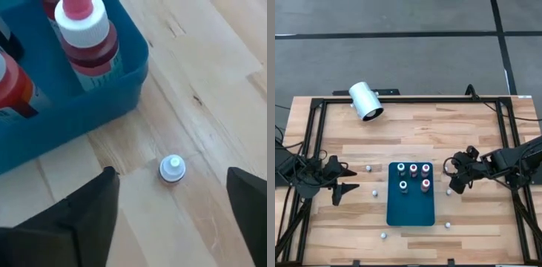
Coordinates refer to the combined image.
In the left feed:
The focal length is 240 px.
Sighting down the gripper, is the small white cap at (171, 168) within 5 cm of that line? yes
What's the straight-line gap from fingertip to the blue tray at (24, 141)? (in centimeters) 10.6 cm.
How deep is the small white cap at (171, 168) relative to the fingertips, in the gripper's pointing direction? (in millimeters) Approximately 48 mm.
